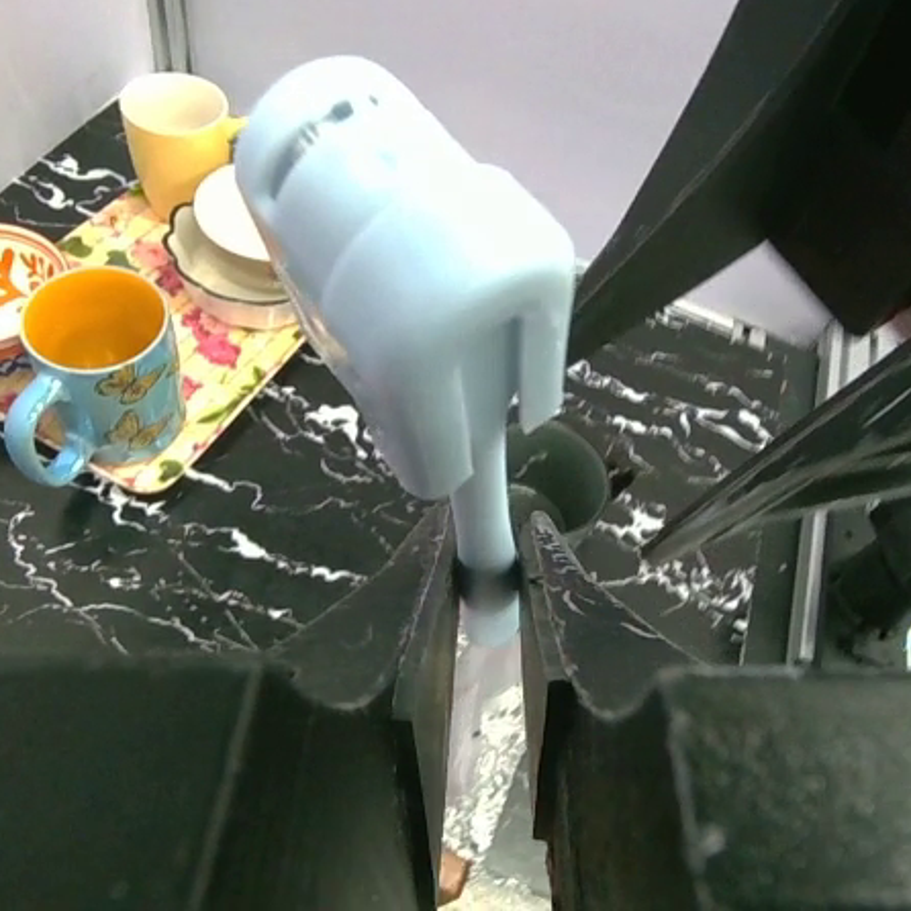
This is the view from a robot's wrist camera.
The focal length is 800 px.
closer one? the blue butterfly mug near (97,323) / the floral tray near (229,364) The blue butterfly mug
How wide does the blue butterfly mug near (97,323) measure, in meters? About 0.083 m
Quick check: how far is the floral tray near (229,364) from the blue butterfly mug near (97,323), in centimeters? About 11.2 cm
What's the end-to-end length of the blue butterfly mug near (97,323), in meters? About 0.130 m
